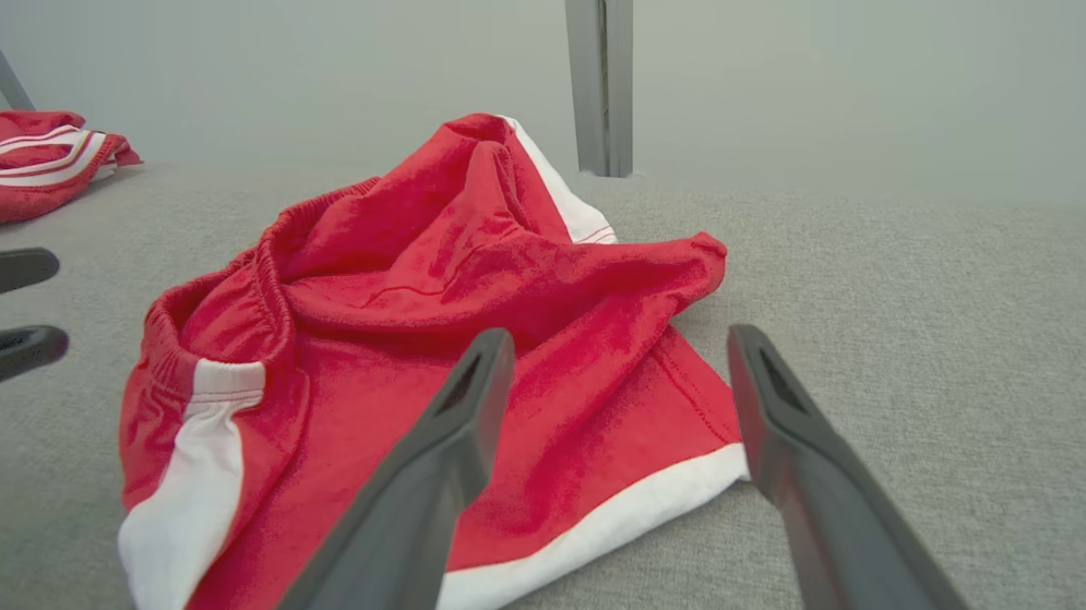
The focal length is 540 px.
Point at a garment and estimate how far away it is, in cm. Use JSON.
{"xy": [469, 282], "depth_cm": 22.7}
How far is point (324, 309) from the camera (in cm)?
23.3
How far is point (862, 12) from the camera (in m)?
0.556
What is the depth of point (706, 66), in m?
0.623
